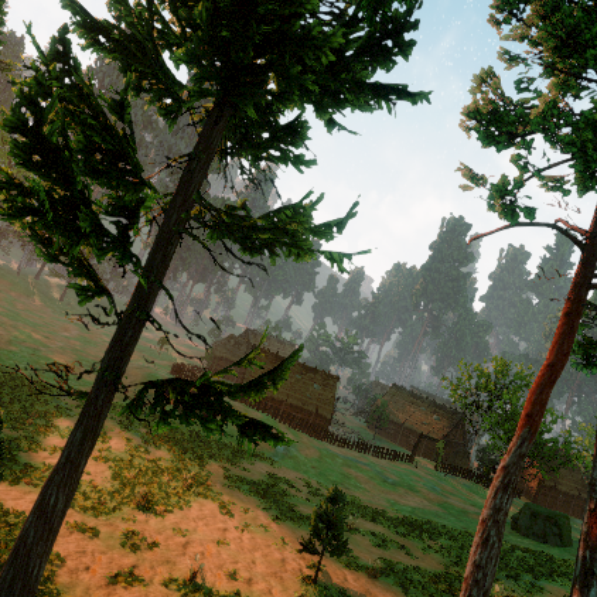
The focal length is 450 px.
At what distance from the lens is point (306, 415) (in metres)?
60.1

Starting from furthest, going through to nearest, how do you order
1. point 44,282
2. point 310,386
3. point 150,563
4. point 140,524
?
point 44,282 > point 310,386 > point 140,524 > point 150,563

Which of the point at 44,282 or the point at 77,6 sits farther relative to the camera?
the point at 44,282

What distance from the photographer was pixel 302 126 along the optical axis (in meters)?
16.3

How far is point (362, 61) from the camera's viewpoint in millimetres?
11874

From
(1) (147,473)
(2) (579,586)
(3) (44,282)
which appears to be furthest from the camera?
(3) (44,282)

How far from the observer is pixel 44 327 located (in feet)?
177

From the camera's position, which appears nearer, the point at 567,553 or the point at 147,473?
the point at 147,473

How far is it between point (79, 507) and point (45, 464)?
167 inches

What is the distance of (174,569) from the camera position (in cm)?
1684

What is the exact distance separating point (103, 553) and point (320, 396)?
46114 millimetres

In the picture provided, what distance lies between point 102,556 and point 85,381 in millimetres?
25901

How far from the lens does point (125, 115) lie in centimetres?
1014

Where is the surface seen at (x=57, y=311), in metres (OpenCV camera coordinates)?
(-36.69, 1.80, 66.75)

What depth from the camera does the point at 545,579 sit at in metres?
26.5

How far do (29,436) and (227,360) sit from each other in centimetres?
4607

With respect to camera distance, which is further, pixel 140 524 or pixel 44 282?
pixel 44 282

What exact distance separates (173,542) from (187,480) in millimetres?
7329

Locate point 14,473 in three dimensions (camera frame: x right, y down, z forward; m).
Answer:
(-12.34, 7.46, 19.65)

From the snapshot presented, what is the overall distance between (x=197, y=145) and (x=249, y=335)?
68.3 meters

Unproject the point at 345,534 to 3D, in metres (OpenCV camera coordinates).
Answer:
(2.48, 12.87, 26.71)

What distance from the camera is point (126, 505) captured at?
20363 mm

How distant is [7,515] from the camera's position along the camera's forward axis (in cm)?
1601
